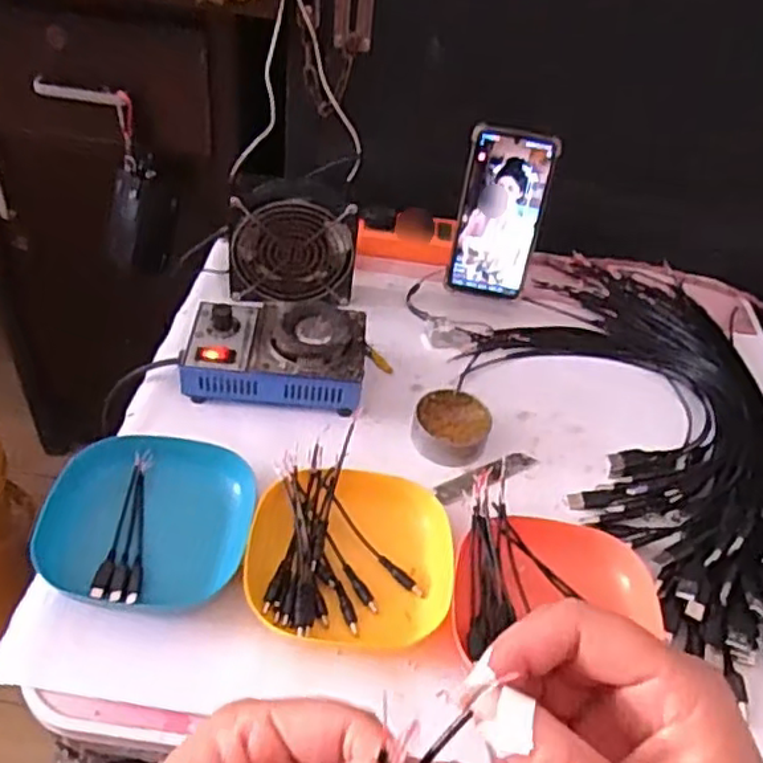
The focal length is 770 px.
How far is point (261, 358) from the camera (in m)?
0.638
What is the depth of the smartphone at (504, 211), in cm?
73.5
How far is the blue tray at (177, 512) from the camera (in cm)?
55.3
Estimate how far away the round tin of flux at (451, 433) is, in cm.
64.5
